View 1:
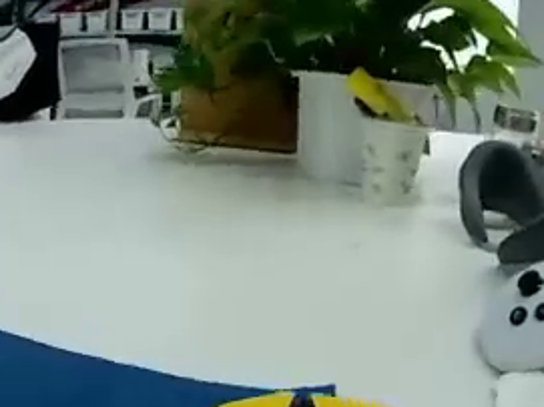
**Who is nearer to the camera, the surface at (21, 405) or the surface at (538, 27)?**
the surface at (21, 405)

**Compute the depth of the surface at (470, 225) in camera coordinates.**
Looks like 34.5 centimeters.

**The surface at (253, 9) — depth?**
Somewhere near 46.1 centimeters.

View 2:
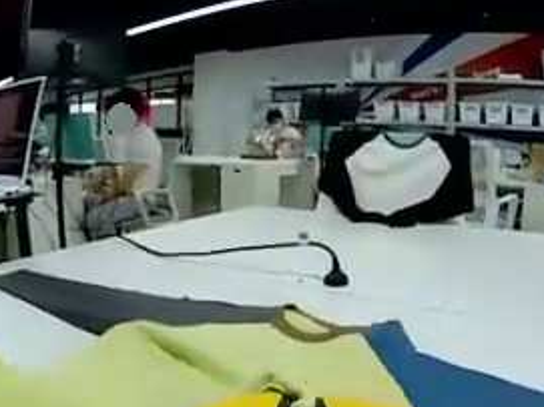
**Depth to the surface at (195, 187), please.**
Estimated at 452.6 centimeters.

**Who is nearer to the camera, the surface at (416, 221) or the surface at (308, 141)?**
The surface at (416, 221) is closest.

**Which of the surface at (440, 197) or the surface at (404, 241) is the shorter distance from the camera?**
Should be the surface at (404, 241).

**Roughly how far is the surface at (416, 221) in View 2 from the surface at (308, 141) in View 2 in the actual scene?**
It's about 370.3 centimeters.

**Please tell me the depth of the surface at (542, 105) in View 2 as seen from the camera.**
Somewhere near 408.5 centimeters.

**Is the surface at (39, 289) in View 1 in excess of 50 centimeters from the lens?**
No.

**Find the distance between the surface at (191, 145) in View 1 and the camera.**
Roughly 65.9 centimeters from the viewpoint.

